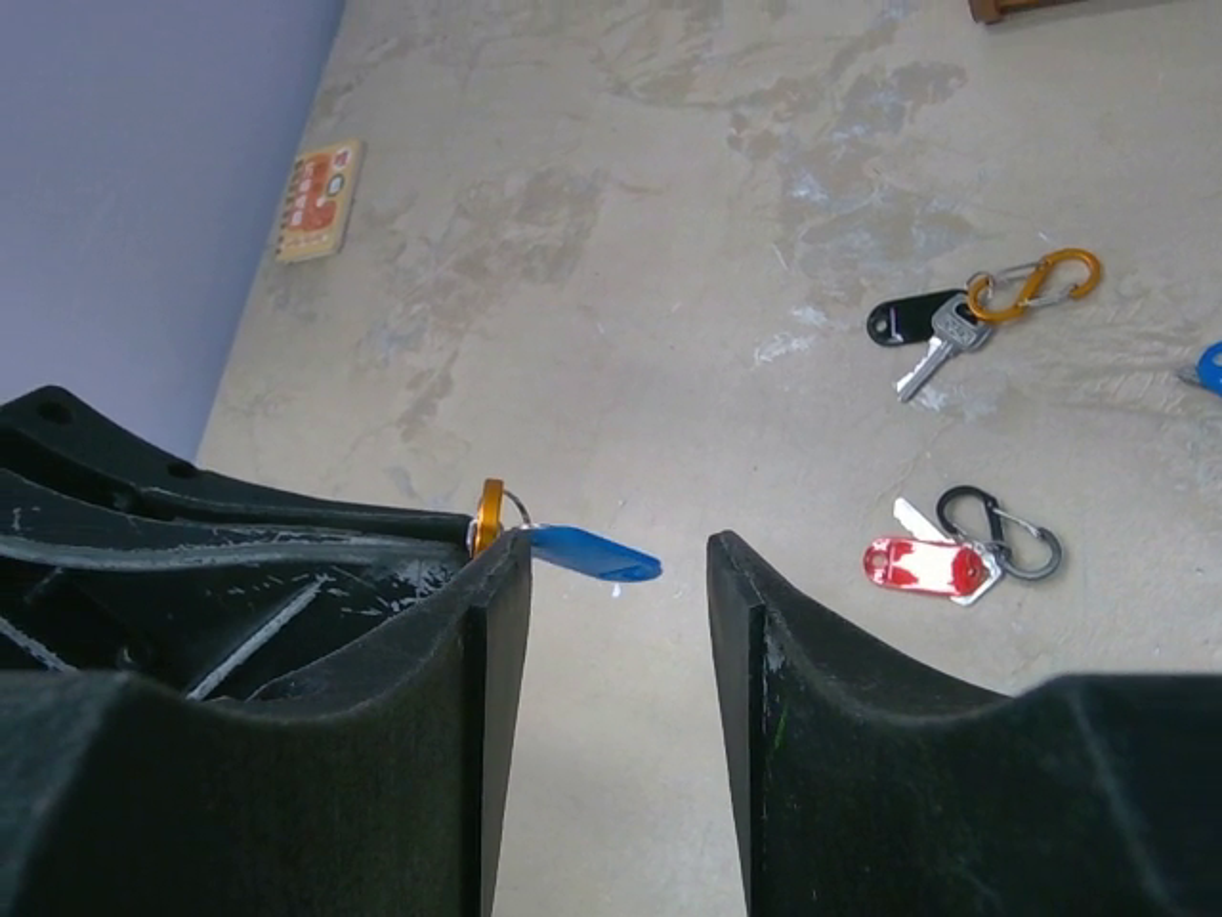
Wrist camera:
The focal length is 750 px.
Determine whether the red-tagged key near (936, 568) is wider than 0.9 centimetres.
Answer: yes
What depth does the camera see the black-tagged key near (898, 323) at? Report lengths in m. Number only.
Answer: 0.348
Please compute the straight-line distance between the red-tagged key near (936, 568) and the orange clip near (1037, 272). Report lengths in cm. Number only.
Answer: 13.4
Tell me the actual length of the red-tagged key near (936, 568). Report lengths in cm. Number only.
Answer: 5.0
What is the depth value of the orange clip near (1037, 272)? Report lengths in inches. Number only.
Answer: 12.5
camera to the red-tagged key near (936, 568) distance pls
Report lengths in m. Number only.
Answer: 0.315
